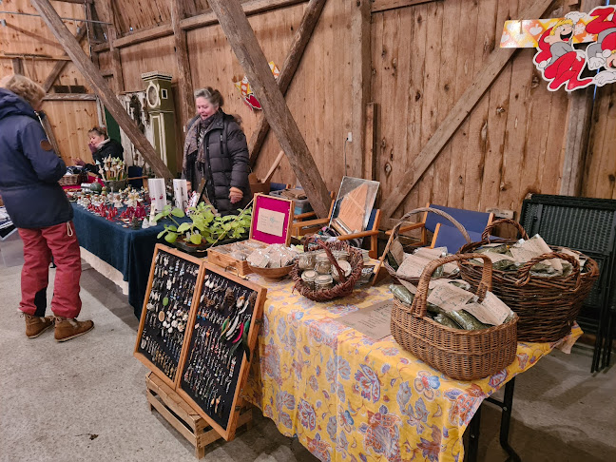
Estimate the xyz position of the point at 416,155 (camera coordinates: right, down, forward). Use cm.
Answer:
(88, -61, 342)

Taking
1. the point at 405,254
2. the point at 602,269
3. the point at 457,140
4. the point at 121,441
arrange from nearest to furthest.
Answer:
1. the point at 405,254
2. the point at 121,441
3. the point at 602,269
4. the point at 457,140

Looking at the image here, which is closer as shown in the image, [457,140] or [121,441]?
[121,441]

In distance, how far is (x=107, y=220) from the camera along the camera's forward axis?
2.97 m

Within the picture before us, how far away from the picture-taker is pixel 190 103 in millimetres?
5375

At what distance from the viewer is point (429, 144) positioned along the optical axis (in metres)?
3.28

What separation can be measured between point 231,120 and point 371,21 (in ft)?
4.83

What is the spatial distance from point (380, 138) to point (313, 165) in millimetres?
895

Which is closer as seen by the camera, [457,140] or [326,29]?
[457,140]

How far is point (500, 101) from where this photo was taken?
2.90 m

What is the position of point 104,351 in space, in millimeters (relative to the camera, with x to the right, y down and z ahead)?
(-1343, 792, 2783)

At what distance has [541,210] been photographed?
2.65 meters

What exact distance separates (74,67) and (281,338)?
7.89 meters

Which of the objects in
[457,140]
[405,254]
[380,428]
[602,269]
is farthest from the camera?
[457,140]

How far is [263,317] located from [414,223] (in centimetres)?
188

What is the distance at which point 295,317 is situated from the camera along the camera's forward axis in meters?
1.51

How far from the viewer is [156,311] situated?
2180mm

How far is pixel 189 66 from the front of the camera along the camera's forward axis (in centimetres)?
534

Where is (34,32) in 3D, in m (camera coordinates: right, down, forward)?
(-4.50, -3.27, 6.96)

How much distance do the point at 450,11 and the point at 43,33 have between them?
22.9 feet

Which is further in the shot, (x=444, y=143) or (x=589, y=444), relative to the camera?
(x=444, y=143)

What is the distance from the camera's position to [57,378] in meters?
2.48

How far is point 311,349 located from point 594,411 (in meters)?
1.65
